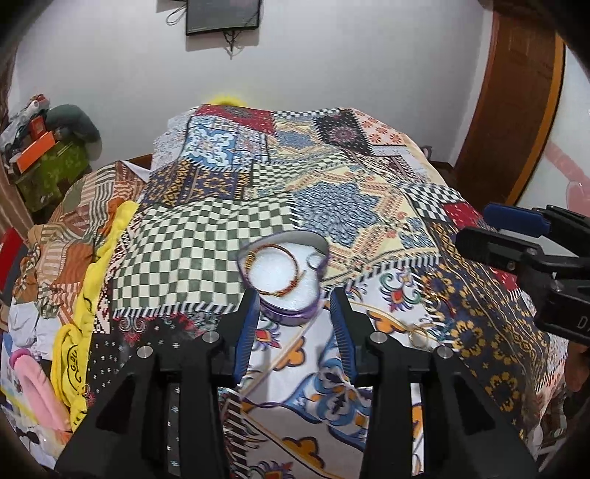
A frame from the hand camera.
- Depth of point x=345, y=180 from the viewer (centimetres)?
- approximately 36.5 centimeters
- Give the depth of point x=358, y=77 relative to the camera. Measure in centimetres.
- approximately 115.7 centimeters
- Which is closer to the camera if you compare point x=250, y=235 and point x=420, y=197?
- point x=250, y=235
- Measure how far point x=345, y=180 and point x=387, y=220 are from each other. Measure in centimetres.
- approximately 11.7 centimeters
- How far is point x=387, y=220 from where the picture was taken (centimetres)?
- approximately 28.2 centimeters
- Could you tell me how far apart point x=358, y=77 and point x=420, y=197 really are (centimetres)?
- approximately 128.4 centimeters
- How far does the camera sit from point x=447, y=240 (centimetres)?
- approximately 27.6 centimeters
